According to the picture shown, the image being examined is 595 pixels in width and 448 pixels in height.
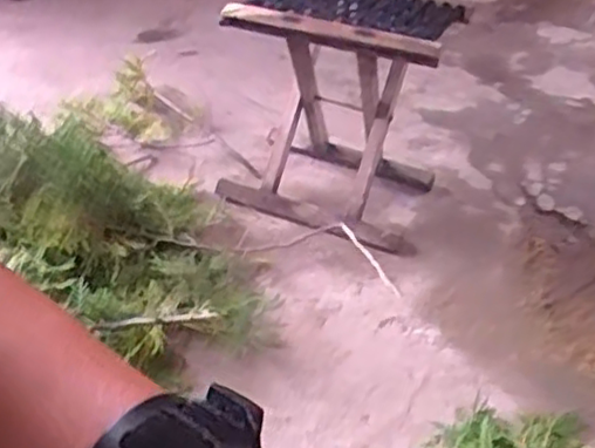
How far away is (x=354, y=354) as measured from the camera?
0.979 meters

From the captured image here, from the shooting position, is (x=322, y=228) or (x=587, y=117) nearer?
(x=322, y=228)

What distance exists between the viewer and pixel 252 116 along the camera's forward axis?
4.885ft

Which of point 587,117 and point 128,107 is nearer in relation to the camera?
point 128,107

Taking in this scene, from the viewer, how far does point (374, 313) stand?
1037mm

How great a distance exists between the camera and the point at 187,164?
4.121 ft

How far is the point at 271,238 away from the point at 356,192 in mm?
160

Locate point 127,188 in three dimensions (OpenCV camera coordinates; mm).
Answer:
(-238, -50, 1070)

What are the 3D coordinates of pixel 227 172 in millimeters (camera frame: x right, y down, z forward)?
(-122, -89, 1335)

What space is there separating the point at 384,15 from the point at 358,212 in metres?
0.308

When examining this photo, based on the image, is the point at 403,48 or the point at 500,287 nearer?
the point at 403,48

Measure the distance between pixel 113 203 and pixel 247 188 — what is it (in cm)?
28.8

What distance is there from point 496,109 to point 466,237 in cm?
59.5

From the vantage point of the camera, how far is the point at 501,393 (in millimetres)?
928

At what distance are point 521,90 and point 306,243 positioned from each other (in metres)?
0.969

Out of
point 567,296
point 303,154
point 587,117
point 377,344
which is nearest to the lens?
point 377,344

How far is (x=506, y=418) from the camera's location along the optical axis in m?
0.911

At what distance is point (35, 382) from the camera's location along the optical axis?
250 millimetres

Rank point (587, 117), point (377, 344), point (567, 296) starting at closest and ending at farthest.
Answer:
1. point (377, 344)
2. point (567, 296)
3. point (587, 117)

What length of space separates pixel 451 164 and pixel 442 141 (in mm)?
66

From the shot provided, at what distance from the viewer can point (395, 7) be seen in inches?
48.19

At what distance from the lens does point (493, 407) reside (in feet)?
2.949

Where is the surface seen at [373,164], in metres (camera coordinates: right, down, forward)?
(0.119, -0.094, 1.199)
